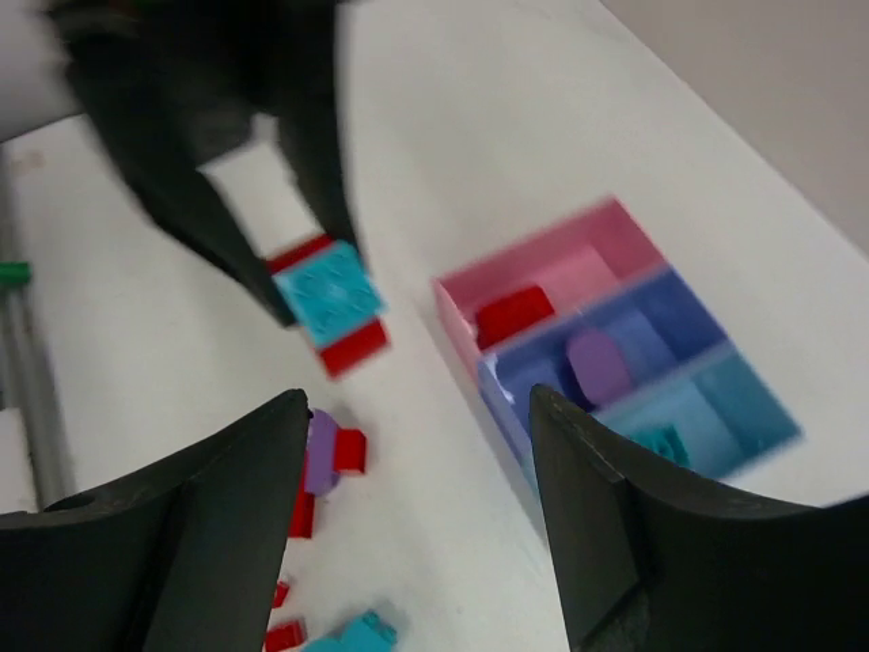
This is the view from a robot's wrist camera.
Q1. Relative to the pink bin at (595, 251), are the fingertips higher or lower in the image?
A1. Lower

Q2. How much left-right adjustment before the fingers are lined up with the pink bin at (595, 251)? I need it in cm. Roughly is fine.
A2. Right: 15 centimetres

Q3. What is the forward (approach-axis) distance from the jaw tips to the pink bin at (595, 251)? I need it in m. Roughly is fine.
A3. 0.29 metres

